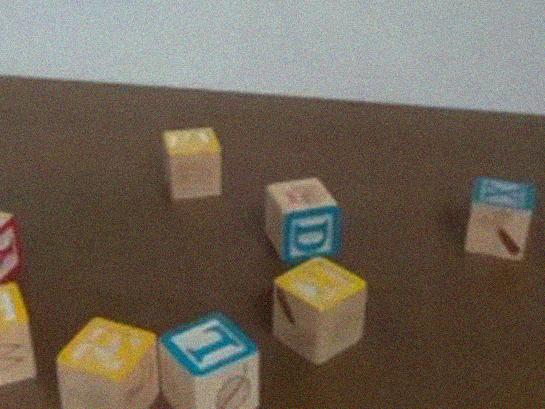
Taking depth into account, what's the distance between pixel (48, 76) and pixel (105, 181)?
Approximately 18.4 cm.
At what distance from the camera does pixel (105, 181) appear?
Approximately 52.4 cm.
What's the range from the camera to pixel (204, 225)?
Approximately 48.0 cm.
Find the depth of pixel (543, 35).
Approximately 59.0 cm.
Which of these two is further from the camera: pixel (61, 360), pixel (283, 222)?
Pixel (283, 222).
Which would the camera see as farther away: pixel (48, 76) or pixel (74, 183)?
Pixel (48, 76).
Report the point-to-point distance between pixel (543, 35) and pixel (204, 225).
Approximately 28.2 cm.
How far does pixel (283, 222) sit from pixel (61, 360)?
Approximately 15.1 cm.
